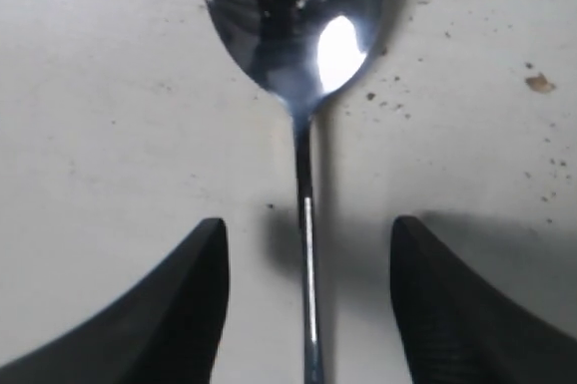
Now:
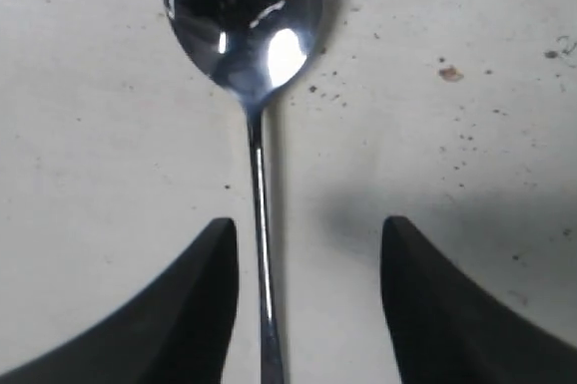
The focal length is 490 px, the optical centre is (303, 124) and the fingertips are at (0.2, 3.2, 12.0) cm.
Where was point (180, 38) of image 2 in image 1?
[217, 26]
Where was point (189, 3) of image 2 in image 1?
out of view
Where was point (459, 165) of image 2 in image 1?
[548, 196]
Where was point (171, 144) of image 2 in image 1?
[208, 153]
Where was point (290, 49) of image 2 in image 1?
[345, 46]
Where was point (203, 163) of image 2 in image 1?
[243, 176]
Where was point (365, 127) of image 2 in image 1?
[432, 144]
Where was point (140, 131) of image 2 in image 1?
[176, 137]
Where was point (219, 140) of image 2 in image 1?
[261, 151]
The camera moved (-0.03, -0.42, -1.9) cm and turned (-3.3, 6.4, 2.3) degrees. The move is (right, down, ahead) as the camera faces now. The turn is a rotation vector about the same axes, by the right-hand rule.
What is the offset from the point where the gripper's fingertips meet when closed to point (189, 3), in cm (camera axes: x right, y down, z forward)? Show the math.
Match in image 1: out of view, so can't triangulate
Estimated depth ≈ 11.7 cm
Right of the camera = (x - centre x) * depth / focal length = (189 - 303) * 11.7 / 490 = -2.7 cm
Down from the camera = (y - centre y) * depth / focal length = (3 - 124) * 11.7 / 490 = -2.9 cm
From the fingertips = (right, down, depth) - fingertips = (-2.7, -2.9, 11.7) - (0.2, 3.2, 12.0) = (-2.9, -6.1, -0.3) cm
Would the fingertips close on that exact spot? no
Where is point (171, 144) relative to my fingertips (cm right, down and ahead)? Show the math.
Match in image 1: (208, 153)
Lens distortion: small
Corrected for the turn = (208, 153) rotated by (3.3, -6.4, -2.3) degrees = (151, 130)
Shift in x = 151 - 171 = -20 px
Pixels from centre = 151 - 303 = -152 px
Depth = (focal length * move right - pixels from centre * move ahead) / shift = (490 * (-0.03) - (-152) * (-1.9)) / (-20) = (-14.7 - 288.8) / (-20) = -303.5 / (-20) = 15.2 cm
Right of the camera = (x - centre x) * depth / focal length = (171 - 303) * 15.2 / 490 = -4.1 cm
Down from the camera = (y - centre y) * depth / focal length = (144 - 124) * 15.2 / 490 = 0.6 cm
From the fingertips = (right, down, depth) - fingertips = (-4.1, 0.6, 15.2) - (0.2, 3.2, 12.0) = (-4.3, -2.6, 3.2) cm
Would the fingertips close on that exact spot? no
